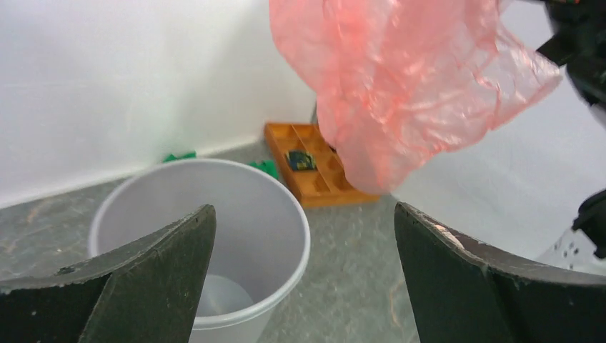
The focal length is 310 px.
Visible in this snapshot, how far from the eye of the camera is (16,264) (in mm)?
526

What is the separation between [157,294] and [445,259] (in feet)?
0.284

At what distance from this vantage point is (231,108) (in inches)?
34.52

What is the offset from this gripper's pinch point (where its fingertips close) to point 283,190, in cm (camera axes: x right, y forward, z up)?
(-3.3, 29.0, -0.7)

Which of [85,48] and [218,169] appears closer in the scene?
[218,169]

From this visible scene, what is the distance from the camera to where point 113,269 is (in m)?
0.074

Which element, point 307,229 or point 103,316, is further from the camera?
point 307,229

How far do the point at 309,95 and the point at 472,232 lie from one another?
659mm

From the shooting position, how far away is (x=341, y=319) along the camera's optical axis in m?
0.600

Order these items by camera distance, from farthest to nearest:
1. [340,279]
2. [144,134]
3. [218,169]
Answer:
[144,134] > [340,279] > [218,169]

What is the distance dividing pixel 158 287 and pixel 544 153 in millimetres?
817

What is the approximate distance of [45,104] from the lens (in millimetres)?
572

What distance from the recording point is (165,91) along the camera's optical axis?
0.714 m

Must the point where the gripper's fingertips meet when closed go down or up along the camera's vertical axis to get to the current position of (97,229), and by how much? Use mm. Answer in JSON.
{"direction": "down", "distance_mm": 40}

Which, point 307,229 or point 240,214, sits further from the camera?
point 240,214

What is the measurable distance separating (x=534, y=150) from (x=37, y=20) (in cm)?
99.0

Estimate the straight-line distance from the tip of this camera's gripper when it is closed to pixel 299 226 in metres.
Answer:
0.267

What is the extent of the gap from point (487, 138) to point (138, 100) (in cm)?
82.5

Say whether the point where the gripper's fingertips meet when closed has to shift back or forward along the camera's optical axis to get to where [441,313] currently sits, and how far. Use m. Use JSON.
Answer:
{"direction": "back", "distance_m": 0.053}

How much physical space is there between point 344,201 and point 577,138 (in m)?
0.529

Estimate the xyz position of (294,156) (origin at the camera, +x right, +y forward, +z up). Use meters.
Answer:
(-0.038, 0.882, 0.045)

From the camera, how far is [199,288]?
12.5 centimetres

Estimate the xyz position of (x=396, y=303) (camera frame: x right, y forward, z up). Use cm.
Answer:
(19.1, 65.9, -28.0)

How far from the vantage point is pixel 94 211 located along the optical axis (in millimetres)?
643

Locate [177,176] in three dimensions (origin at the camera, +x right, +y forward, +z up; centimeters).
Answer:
(-18.7, 44.2, -0.6)

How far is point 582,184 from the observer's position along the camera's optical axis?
25.23 inches

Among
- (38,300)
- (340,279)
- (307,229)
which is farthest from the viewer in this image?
(340,279)
